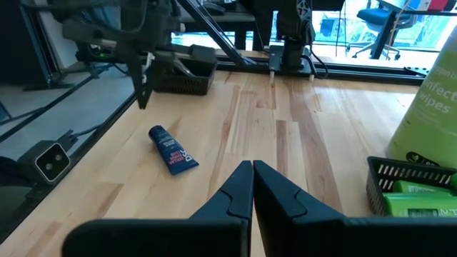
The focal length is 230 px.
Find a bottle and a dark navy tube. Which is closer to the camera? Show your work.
Bottle: pixel (423, 143), depth: about 31.6 cm
Dark navy tube: pixel (180, 161), depth: about 35.8 cm
Compare the depths: 31.6 < 35.8
Closer to the camera: bottle
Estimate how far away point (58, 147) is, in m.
0.33
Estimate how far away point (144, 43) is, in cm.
29.2
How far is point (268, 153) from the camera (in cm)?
39.4
